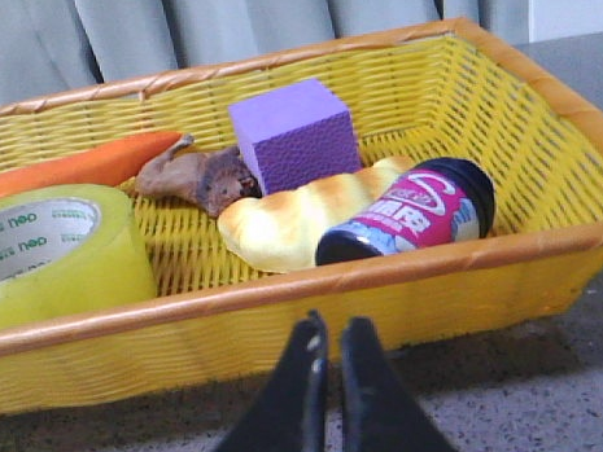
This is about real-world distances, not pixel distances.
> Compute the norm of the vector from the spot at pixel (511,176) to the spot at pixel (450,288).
12.9 cm.
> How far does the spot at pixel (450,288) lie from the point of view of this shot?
22.6 cm.
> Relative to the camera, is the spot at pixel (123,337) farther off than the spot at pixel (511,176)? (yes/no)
No.
